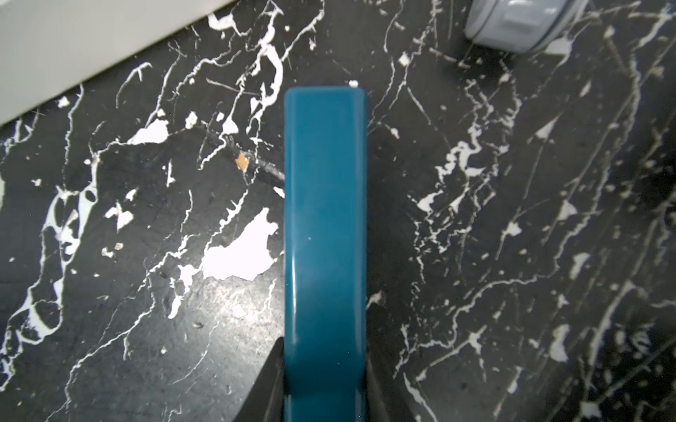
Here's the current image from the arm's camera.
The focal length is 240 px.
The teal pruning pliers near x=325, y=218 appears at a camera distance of 7.3 centimetres.
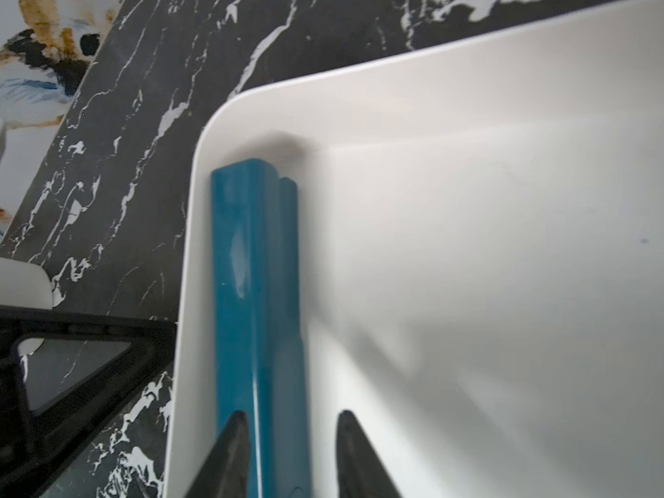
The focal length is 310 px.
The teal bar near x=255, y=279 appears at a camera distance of 11.6 centimetres.
